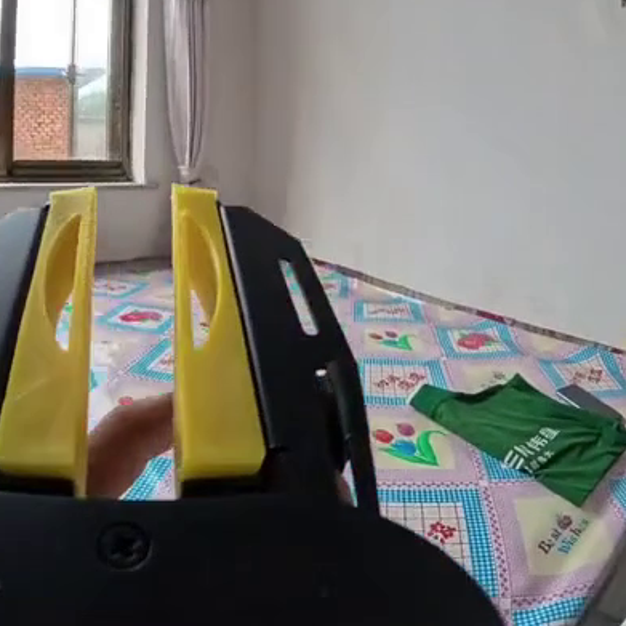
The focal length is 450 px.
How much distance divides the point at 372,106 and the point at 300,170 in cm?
59.1

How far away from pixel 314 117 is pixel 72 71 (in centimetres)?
144.7

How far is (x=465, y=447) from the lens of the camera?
3.660ft

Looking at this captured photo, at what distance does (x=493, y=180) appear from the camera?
172.8 centimetres

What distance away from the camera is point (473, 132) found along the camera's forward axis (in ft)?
5.66

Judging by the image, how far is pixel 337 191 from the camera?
7.577 ft

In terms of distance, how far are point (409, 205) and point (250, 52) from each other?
1393 millimetres

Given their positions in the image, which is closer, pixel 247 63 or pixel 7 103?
pixel 7 103

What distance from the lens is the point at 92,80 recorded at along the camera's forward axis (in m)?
2.19

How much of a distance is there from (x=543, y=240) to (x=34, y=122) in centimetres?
258.2

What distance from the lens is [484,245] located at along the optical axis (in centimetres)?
183.9

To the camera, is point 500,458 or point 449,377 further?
point 449,377

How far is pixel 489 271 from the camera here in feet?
6.07

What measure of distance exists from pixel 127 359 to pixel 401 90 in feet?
5.21

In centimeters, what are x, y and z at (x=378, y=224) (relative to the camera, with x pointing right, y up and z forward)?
(32.2, 40.2, 218.3)

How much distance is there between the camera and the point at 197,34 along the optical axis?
2.10 meters

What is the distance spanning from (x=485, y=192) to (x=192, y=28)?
171.3 cm

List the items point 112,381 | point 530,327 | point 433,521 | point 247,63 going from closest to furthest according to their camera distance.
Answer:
point 433,521 < point 112,381 < point 530,327 < point 247,63

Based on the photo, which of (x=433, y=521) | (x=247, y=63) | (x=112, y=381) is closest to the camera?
(x=433, y=521)

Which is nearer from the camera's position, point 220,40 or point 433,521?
point 433,521

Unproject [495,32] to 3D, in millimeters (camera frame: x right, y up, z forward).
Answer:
(786, 980, 1519)

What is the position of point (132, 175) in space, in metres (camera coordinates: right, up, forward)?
(-1.050, 0.807, 2.435)

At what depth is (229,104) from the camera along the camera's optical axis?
8.065 ft
